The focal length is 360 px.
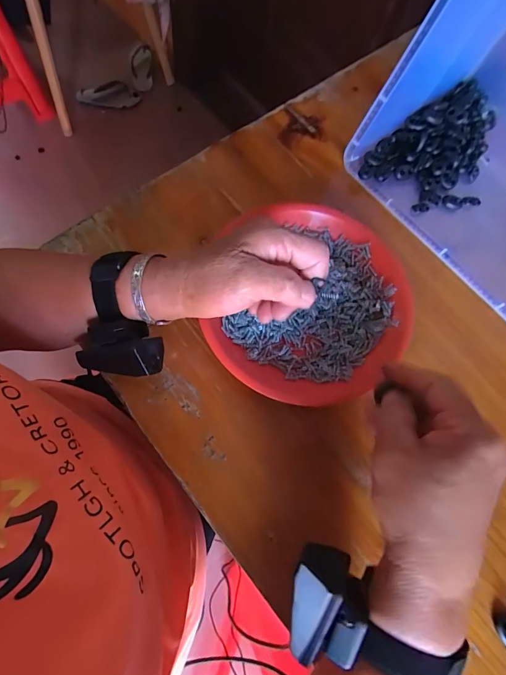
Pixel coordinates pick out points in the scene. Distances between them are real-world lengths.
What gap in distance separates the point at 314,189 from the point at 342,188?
0.030 m

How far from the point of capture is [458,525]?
0.199 meters

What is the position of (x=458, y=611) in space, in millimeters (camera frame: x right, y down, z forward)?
(105, 145, 194)

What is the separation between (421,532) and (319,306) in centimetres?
20.5

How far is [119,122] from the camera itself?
1.399 metres

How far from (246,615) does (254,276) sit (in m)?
0.839

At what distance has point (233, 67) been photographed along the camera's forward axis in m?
1.444

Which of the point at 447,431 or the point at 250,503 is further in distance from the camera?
the point at 250,503

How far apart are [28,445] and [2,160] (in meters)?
1.466

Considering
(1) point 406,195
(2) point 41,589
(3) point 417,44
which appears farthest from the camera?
(1) point 406,195

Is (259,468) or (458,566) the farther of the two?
(259,468)

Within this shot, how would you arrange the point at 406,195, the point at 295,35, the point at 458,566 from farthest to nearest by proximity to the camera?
1. the point at 295,35
2. the point at 406,195
3. the point at 458,566

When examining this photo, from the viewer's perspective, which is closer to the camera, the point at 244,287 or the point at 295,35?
the point at 244,287

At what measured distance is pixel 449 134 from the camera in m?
0.430

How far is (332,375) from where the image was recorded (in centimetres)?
33.1

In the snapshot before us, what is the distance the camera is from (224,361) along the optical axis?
0.309m

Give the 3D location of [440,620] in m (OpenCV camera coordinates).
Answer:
(0.096, 0.149, 0.192)

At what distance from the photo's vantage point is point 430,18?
31.6cm

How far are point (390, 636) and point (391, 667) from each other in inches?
0.62

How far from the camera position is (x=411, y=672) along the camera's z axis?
7.42 inches

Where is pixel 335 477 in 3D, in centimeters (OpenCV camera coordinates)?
(7.0, 12.7, 32.3)

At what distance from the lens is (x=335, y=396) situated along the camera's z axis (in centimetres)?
31.8

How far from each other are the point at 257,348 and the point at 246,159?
22.2 cm
